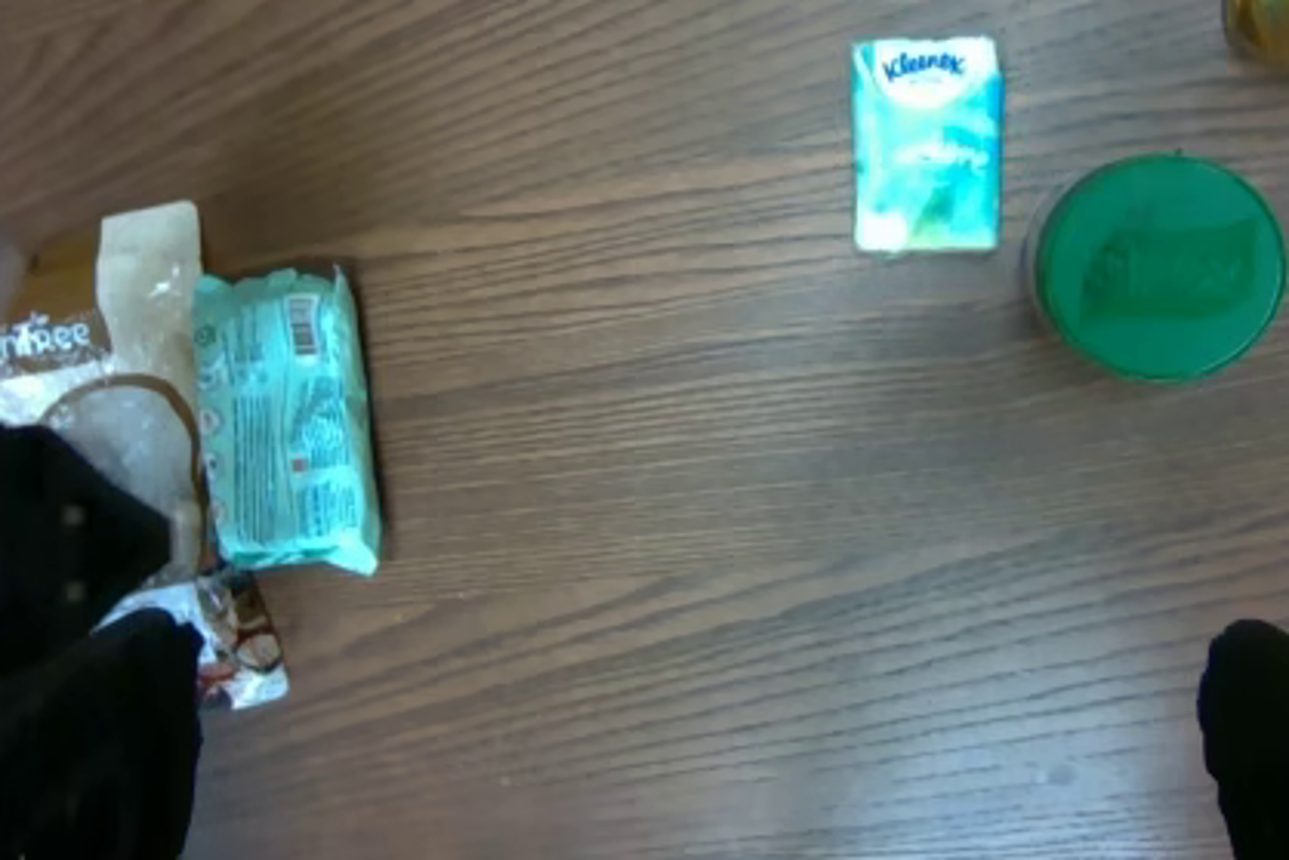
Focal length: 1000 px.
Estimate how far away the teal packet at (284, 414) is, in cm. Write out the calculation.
Physical size ~ 12.0 cm
Endpoints: (273, 276), (296, 561)
Size in the image = sqrt((296 - 273)**2 + (561 - 276)**2) = 286 px
Depth = focal length * physical size / size in the image = 1000 * 12.0 / 286 = 42.0 cm
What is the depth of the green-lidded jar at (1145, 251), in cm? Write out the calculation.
Physical size ~ 6.6 cm
Endpoints: (1076, 182), (1244, 350)
Size in the image = sqrt((1244 - 1076)**2 + (350 - 182)**2) = 238 px
Depth = focal length * physical size / size in the image = 1000 * 6.6 / 238 = 27.7 cm
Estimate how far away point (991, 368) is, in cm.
37.7
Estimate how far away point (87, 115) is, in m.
0.458
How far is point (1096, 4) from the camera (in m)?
0.360
